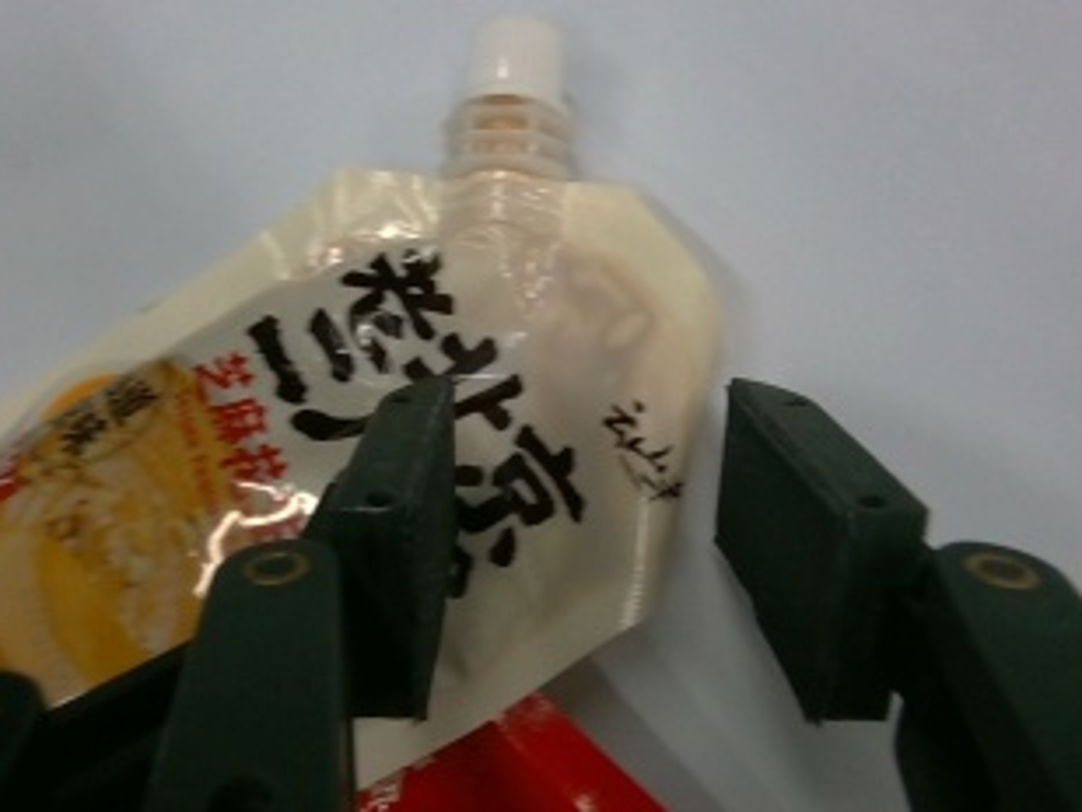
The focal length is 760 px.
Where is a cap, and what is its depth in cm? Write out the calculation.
Location: (516, 43)
Opposite edges: (470, 64), (562, 64)
Apparent size = 562 - 470 = 92 px
Physical size ≈ 1.5 cm
Distance from the camera = focal length × physical size / apparent size = 760 × 1.5 / 92 = 12.4 cm
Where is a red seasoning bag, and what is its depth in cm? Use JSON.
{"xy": [22, 558], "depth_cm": 10.7}
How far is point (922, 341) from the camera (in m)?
0.116
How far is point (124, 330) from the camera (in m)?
0.143
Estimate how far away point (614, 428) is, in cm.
10.4
